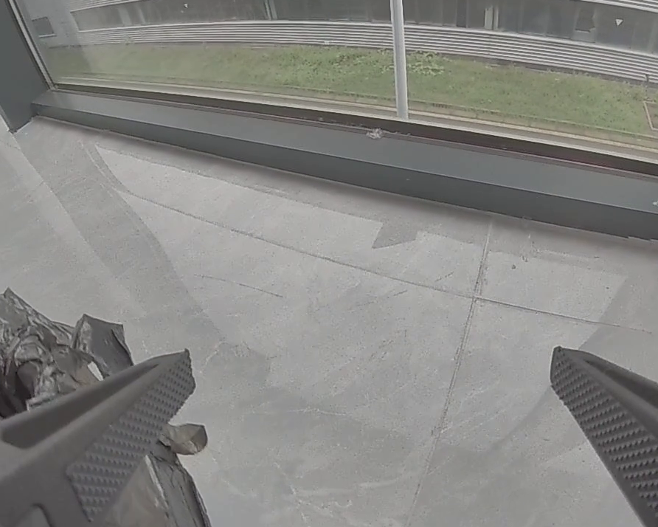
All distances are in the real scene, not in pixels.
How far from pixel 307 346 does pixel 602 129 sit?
420mm

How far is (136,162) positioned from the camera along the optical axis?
25.14 inches

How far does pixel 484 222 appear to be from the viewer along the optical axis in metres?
0.437

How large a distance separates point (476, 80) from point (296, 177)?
11.00 inches

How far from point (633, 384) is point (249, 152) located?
559mm

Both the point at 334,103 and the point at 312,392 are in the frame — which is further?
the point at 334,103

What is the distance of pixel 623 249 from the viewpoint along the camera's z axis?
0.373 metres

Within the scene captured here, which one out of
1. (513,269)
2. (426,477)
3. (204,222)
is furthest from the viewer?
(204,222)

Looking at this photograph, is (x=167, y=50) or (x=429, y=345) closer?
(x=429, y=345)

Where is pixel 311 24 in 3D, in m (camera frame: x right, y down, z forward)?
(-0.028, -0.311, 0.445)

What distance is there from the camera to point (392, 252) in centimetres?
43.9

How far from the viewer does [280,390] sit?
36.8 cm

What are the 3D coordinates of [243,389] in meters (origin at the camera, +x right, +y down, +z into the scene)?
(-0.082, 0.122, 0.374)

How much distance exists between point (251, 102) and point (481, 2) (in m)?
0.393

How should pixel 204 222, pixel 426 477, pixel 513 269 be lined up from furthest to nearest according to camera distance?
pixel 204 222, pixel 513 269, pixel 426 477

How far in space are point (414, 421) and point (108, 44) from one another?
0.844 meters

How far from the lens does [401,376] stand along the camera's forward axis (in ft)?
1.170

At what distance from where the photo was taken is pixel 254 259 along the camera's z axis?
0.468 m

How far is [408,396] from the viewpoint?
0.345m

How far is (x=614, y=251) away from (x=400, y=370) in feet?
0.905

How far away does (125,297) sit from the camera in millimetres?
461

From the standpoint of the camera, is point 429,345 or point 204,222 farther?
point 204,222

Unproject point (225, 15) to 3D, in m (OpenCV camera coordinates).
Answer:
(-0.165, -0.359, 0.489)
